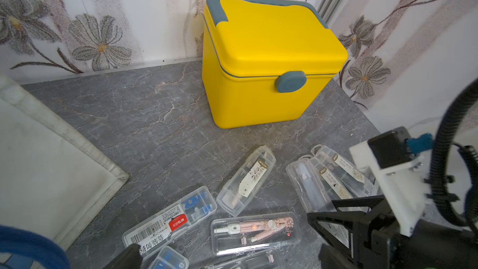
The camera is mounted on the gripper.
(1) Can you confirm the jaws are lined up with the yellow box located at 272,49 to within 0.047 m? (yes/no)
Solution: no
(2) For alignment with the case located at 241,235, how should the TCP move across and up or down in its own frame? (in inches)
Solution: The alignment correction needed for the case located at 241,235 in gripper coordinates is 0.6 in right and 5.3 in down.
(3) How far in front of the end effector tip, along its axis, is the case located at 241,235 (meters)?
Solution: Still 0.121 m.
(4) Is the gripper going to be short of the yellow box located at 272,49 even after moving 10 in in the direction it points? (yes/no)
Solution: no
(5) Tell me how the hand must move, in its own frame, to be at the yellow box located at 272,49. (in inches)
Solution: Move 2.2 in right, 3.8 in up and 8.0 in forward.
